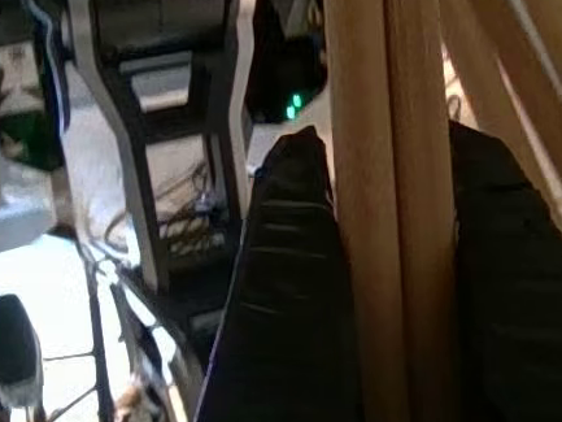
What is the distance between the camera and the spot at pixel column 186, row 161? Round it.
83 centimetres
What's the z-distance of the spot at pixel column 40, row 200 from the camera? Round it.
86 centimetres
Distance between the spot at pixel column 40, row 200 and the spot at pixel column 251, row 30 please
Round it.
28 centimetres
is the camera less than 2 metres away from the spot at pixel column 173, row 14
Yes
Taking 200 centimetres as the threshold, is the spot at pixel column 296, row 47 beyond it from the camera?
No
